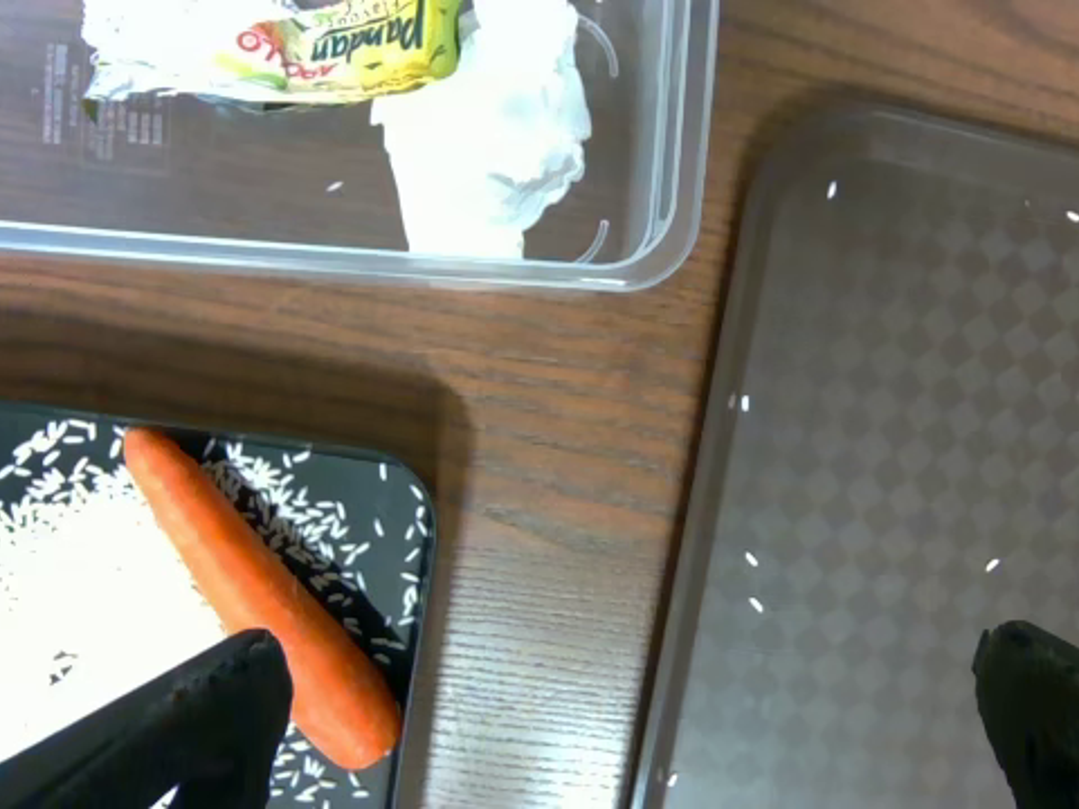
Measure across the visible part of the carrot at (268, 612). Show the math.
Physical size ≈ 14.0 cm
Endpoints: (126, 434), (383, 755)
Apparent size = sqrt((383 - 126)^2 + (755 - 434)^2) = 411 px
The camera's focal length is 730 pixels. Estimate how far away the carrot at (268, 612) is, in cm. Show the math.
Depth = focal length * physical size / apparent size = 730 * 14.0 / 411 = 24.9 cm
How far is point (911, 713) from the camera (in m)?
0.290
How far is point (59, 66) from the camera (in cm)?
25.4
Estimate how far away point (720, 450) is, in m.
0.280
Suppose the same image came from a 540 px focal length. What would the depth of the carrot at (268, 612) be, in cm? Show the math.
Depth = focal length * physical size / apparent size = 540 * 14.0 / 411 = 18.4 cm
